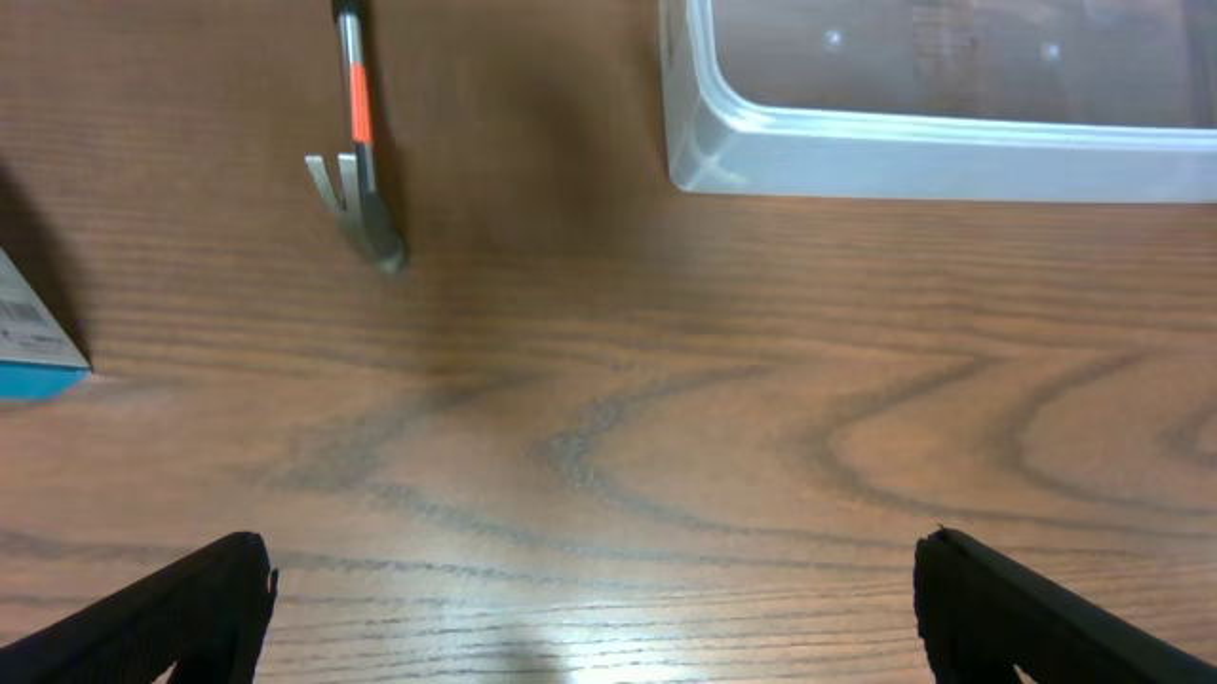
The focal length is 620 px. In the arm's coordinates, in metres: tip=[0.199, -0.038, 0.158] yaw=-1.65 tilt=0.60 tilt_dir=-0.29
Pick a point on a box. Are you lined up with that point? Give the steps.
Box: at (44, 367)
Where the gripper would land, going straight down: (553, 472)
Error right in the image: about -0.185 m
Error up in the image: about 0.039 m
Image right, in the arm's axes = (cos(yaw), sin(yaw)) = (cos(-1.65), sin(-1.65)) = (-0.079, -0.997)
Image up, in the arm's axes = (-sin(yaw), cos(yaw)) = (0.997, -0.079)
Move = error right * image right + error up * image up = -0.185 * (-0.079, -0.997) + 0.039 * (0.997, -0.079) = (0.053, 0.181) m
New position = tip + move = (0.199, -0.038) + (0.053, 0.181) = (0.252, 0.143) m
Distance to move = sqrt(0.053^2 + 0.181^2) = 0.189 m
Lined up (within 0.02 m)? 0.189 >= 0.02, so no
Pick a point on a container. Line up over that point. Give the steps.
Container: at (1033, 101)
Where the gripper would land, going straight down: (553, 472)
Error right in the image: about 0.240 m
Error up in the image: about 0.186 m
Image right, in the arm's axes = (cos(yaw), sin(yaw)) = (cos(-1.65), sin(-1.65)) = (-0.079, -0.997)
Image up, in the arm's axes = (-sin(yaw), cos(yaw)) = (0.997, -0.079)
Move = error right * image right + error up * image up = 0.240 * (-0.079, -0.997) + 0.186 * (0.997, -0.079) = (0.166, -0.254) m
New position = tip + move = (0.199, -0.038) + (0.166, -0.254) = (0.365, -0.292) m
Distance to move = sqrt(0.166^2 + (-0.254)^2) = 0.303 m
Already lined up (within 0.02 m)? 0.303 >= 0.02, so no
